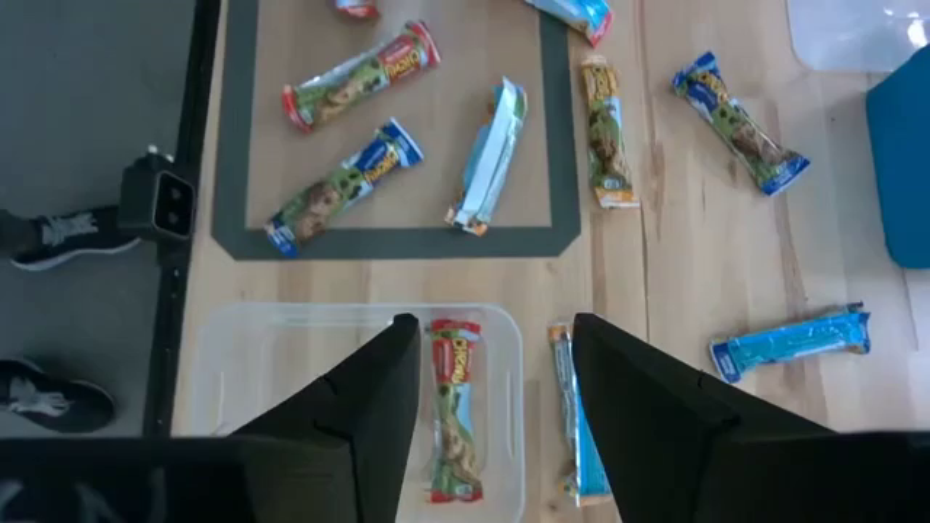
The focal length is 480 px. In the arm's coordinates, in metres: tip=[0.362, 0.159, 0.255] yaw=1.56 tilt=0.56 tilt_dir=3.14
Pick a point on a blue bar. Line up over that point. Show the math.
Blue bar: at (573, 422)
Spot straight below the gripper: (476, 350)
Gap right in the picture: about 0.071 m
Gap up in the picture: about -0.051 m
Picture right, in the arm's axes = (cos(yaw), sin(yaw)) = (cos(1.56), sin(1.56)) = (0.011, 1.000)
Picture up, in the arm's axes = (-sin(yaw), cos(yaw)) = (-1.000, 0.011)
Move = gap right * picture right + gap up * picture up = 0.071 * (0.011, 1.000) + (-0.051) * (-1.000, 0.011) = (0.052, 0.070) m
Target = tip + move = (0.362, 0.159) + (0.052, 0.070) = (0.414, 0.229) m
Distance to move = sqrt(0.052^2 + 0.070^2) = 0.087 m
Lined up to begin with (within 0.02 m)? 0.087 >= 0.02, so no
